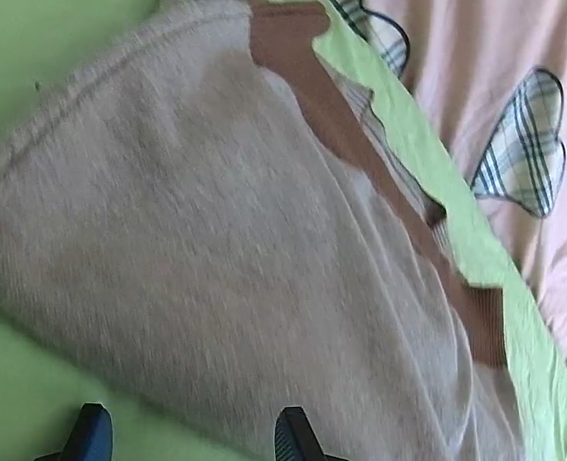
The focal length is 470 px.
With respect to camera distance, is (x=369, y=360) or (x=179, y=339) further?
(x=369, y=360)

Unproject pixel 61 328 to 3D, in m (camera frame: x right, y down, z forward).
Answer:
(-0.060, 0.026, 0.114)

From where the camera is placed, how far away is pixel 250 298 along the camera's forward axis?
0.16 m

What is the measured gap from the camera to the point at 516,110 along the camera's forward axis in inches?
23.02

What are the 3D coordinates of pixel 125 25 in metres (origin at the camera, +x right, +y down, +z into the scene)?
(-0.075, -0.108, 0.215)

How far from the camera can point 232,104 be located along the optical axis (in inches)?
8.27

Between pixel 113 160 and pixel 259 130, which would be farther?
pixel 259 130

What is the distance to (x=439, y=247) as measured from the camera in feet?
1.49

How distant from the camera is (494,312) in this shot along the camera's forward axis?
1.679 feet

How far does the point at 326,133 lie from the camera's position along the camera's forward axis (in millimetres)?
303

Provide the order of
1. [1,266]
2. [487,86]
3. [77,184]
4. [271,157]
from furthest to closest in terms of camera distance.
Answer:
[487,86]
[271,157]
[77,184]
[1,266]

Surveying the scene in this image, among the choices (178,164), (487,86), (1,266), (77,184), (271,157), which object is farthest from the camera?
(487,86)

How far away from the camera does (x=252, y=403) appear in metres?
0.15

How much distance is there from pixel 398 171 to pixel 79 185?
0.37 m

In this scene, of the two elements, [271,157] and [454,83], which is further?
[454,83]

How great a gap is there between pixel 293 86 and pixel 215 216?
158mm

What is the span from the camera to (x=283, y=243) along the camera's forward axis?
189 millimetres

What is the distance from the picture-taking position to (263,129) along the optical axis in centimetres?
21.7

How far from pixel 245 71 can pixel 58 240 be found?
5.97 inches

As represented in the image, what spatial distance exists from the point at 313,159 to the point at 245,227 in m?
0.07

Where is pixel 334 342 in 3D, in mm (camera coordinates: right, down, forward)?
(21, 44, 184)

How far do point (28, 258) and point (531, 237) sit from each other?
0.78m

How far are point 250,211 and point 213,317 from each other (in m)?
0.05
